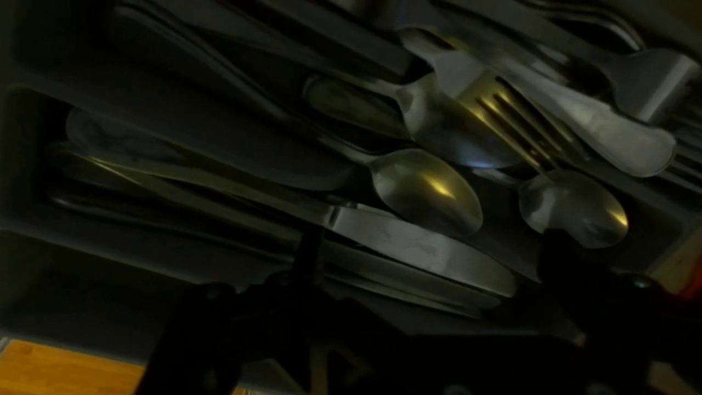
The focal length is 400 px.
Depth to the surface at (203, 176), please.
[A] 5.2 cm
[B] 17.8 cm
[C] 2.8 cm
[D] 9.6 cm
B

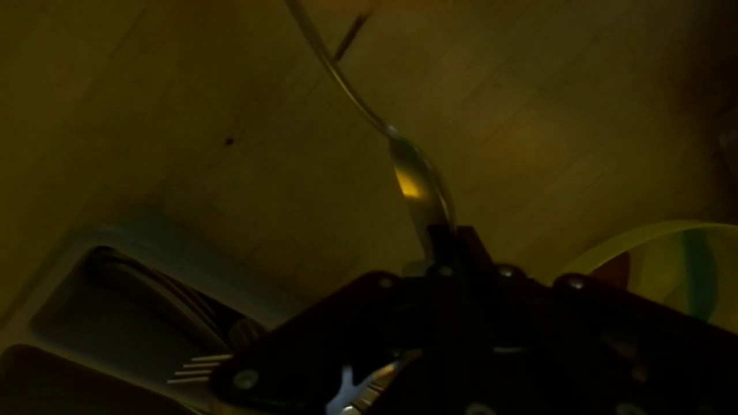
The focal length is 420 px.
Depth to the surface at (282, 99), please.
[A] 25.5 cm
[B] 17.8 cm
B

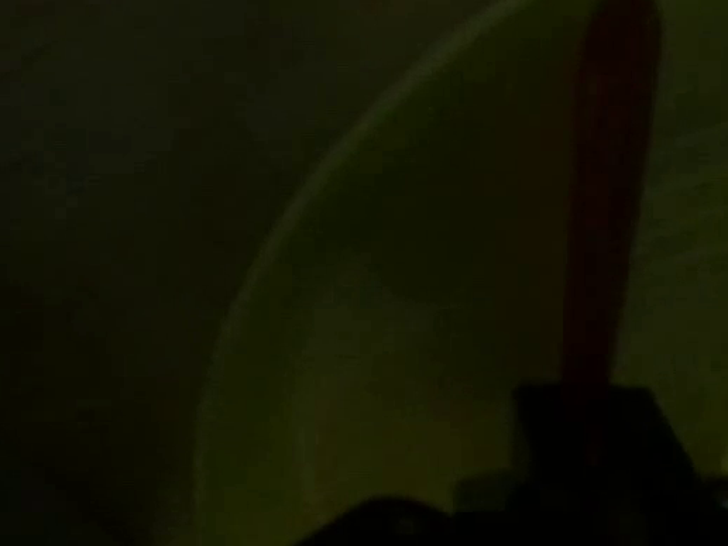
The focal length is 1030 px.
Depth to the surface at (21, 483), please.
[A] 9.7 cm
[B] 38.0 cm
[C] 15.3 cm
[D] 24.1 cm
C

